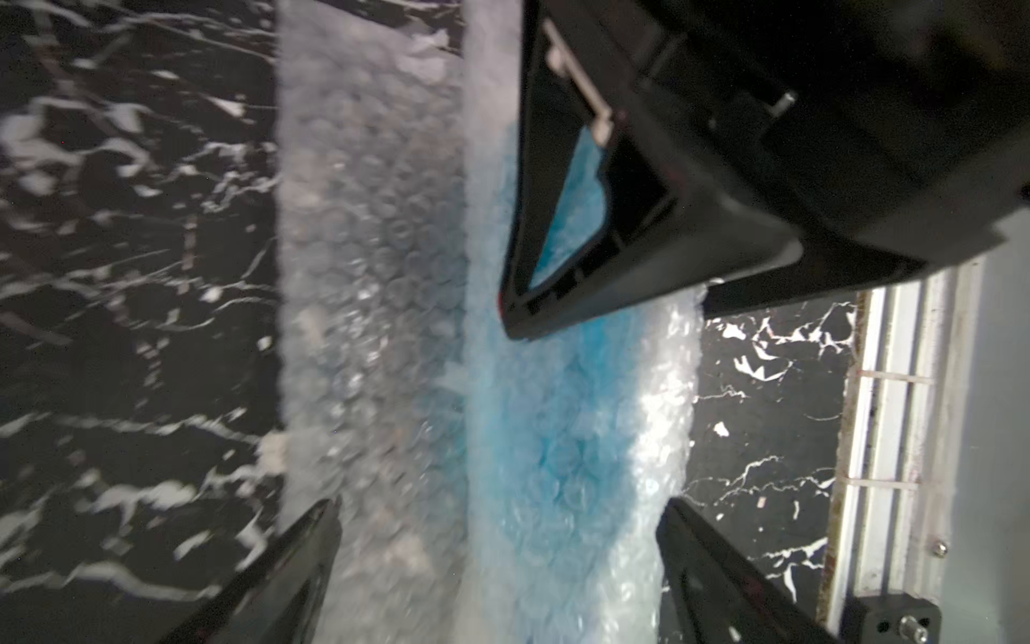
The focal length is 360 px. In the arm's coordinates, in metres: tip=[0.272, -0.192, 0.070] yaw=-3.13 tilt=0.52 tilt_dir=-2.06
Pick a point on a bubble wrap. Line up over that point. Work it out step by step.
Bubble wrap: pixel (373, 264)
Where the gripper would land: (467, 443)
Offset right in the picture ~ -0.036 m
Offset up in the picture ~ 0.068 m
Picture right, in the arm's axes = (cos(yaw), sin(yaw)) = (cos(-3.13), sin(-3.13)) = (-1.000, -0.012)
Picture up, in the arm's axes = (-sin(yaw), cos(yaw)) = (0.012, -1.000)
Move = offset right * picture right + offset up * picture up = -0.036 * (-1.000, -0.012) + 0.068 * (0.012, -1.000) = (0.037, -0.068) m
Goal = tip + move = (0.272, -0.192) + (0.037, -0.068) = (0.309, -0.260) m
Distance to move = sqrt(0.037**2 + (-0.068)**2) = 0.077 m
Already lined up (within 0.02 m)? 0.077 >= 0.02, so no
